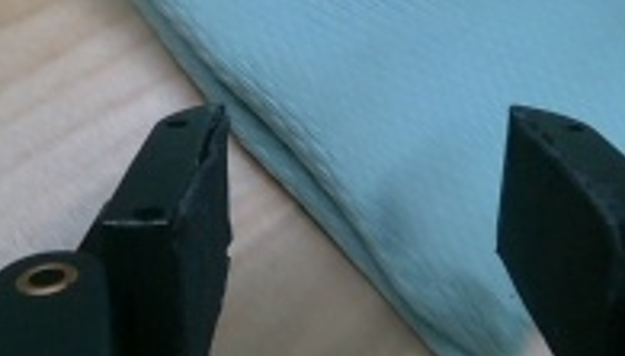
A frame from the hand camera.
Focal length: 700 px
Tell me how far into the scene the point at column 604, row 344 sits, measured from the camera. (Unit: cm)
Roughly 7.3cm.

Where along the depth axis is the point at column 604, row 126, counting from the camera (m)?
It's roughly 0.146m from the lens.

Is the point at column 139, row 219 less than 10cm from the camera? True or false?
True.

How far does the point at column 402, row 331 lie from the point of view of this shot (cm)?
12.2cm.

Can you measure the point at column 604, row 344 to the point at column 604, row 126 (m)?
About 0.084m.

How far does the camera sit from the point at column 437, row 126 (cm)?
Roughly 14.0cm.

